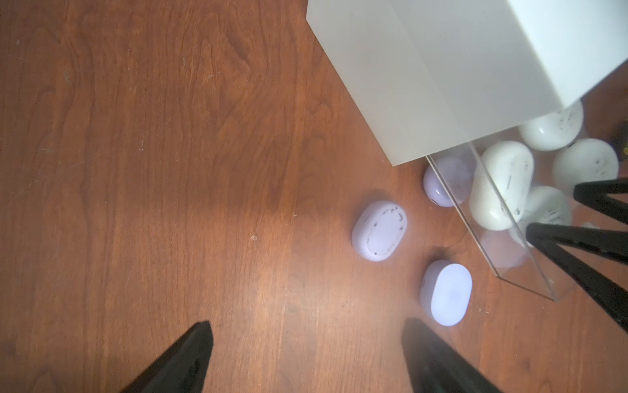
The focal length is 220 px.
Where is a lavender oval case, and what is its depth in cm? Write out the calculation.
Position in the image: (378, 233)
Edge pixels: (364, 257), (394, 203)
Size in the image = √((394 − 364)² + (257 − 203)²) = 62 px
Actual size ≈ 5.6 cm
Distance from the camera = focal length × actual size ÷ size in the image = 220 × 5.6 ÷ 62 = 19.9 cm
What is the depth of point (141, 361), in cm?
20.6
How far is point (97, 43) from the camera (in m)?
0.20
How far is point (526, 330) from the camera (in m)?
0.26
